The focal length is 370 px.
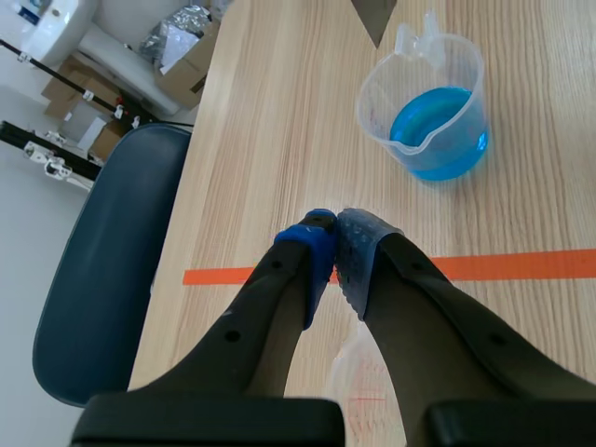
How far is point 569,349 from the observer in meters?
0.230

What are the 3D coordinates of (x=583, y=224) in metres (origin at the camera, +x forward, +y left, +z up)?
(0.249, -0.194, 0.004)

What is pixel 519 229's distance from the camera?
0.271m

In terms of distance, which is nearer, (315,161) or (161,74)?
(315,161)

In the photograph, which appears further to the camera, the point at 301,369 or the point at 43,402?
the point at 43,402

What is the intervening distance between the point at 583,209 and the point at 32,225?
1687 millimetres

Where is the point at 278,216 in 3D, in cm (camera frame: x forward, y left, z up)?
(41.7, 2.5, 1.5)

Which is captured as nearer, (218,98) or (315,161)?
(315,161)

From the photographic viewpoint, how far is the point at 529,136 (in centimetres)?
29.0

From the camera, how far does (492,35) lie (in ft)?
1.122

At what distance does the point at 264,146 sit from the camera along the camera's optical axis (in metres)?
0.477

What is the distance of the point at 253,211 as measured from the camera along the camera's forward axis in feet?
1.454

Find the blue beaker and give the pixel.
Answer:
(437, 115)

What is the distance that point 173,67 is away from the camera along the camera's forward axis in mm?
1933

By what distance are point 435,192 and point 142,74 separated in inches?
84.88

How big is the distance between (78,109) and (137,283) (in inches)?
77.25

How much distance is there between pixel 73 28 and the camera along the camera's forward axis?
1.716 metres

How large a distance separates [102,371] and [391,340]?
0.528 m
